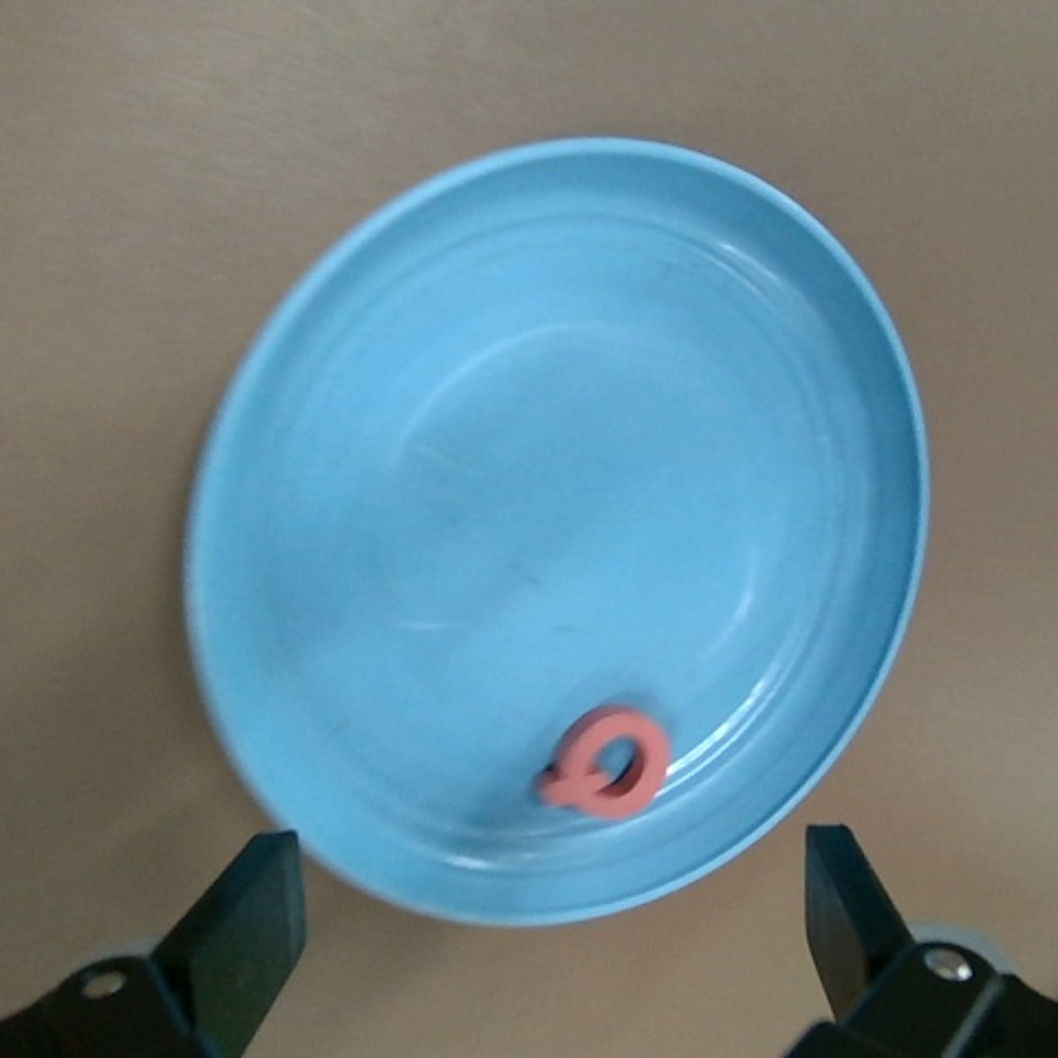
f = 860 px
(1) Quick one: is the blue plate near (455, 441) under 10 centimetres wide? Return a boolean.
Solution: False
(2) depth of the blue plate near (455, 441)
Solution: It's 20.9 centimetres away.
